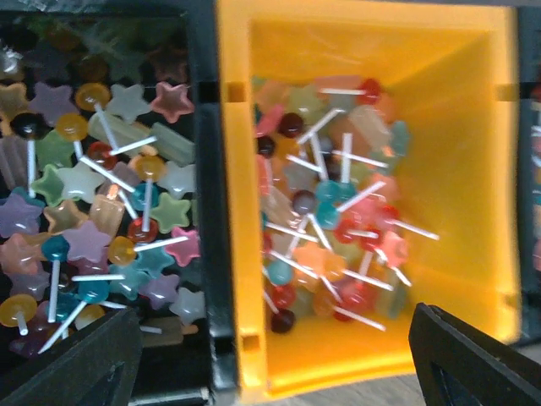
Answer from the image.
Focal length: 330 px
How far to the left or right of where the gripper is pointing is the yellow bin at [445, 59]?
From here, 8.0 centimetres right.
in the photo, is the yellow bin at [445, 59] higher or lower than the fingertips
In the photo, the yellow bin at [445, 59] appears higher than the fingertips.
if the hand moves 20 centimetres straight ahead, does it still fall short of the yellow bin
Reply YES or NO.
NO.
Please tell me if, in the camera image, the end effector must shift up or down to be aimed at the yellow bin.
Up from the camera's view.
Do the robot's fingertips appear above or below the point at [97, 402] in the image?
The robot's fingertips appear above the point at [97, 402] in the image.
